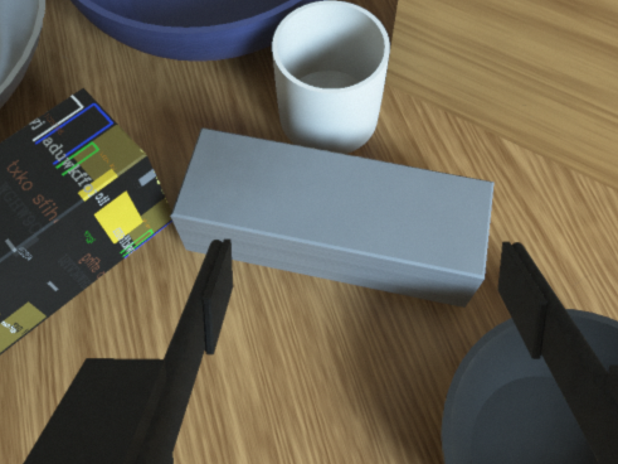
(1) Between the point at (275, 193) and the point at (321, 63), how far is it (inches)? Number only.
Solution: 3.7
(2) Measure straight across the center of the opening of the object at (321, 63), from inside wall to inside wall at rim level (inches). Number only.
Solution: 1.9
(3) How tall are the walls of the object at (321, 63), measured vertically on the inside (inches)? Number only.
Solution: 1.9
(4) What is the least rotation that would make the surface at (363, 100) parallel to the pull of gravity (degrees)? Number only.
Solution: 0
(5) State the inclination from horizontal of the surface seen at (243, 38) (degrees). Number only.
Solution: 84
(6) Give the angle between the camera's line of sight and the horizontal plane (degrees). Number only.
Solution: 66
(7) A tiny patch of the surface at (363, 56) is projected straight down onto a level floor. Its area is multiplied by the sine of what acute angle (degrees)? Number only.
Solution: 1
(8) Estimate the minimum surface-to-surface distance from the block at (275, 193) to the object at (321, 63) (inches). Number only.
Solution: 0.7
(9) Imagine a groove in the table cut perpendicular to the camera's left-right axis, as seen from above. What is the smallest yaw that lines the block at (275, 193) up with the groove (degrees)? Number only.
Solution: 77
